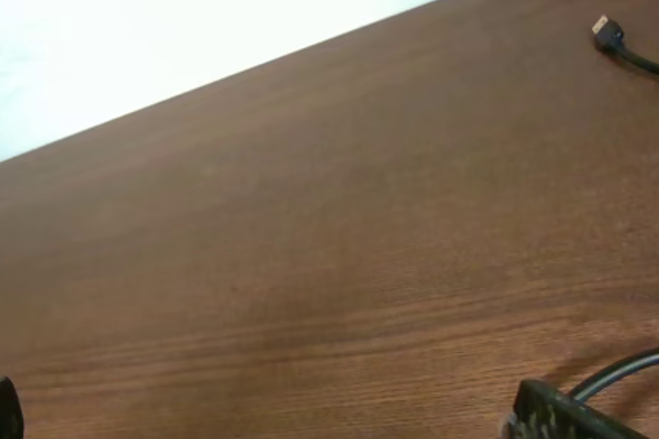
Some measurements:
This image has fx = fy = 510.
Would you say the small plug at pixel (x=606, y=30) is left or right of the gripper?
Right for the small plug at pixel (x=606, y=30).
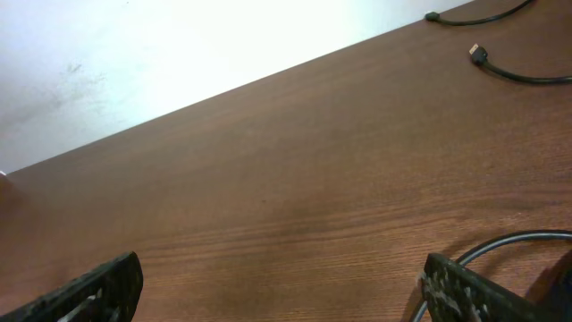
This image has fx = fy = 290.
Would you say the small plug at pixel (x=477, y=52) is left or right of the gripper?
Right for the small plug at pixel (x=477, y=52).
